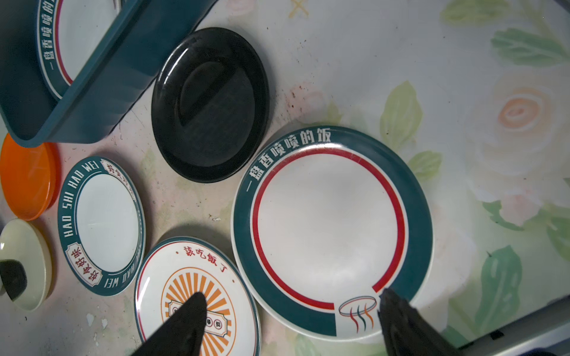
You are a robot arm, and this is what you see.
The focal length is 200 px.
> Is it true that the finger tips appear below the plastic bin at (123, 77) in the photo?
yes
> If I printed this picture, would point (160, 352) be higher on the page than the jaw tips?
no
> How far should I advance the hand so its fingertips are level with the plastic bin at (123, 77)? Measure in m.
0.192
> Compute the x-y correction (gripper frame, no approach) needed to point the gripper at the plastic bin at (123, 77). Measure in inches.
7.2 left; 3.5 up
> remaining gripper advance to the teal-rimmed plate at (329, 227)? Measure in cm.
9.8
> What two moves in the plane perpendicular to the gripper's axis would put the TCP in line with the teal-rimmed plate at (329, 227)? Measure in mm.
42 right; 37 down
